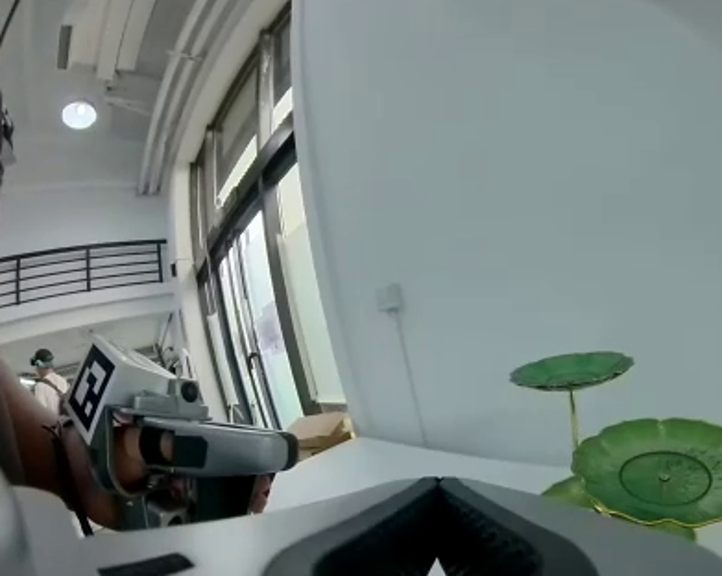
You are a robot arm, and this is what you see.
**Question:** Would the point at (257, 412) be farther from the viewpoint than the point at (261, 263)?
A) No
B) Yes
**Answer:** B

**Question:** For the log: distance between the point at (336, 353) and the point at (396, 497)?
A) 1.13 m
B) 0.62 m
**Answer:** A

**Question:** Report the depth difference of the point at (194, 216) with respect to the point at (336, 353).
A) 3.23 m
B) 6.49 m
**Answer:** A

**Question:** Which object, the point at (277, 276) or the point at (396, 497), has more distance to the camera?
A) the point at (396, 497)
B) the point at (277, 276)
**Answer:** B

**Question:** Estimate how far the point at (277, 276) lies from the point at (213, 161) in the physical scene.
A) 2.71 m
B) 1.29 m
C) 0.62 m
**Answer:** A

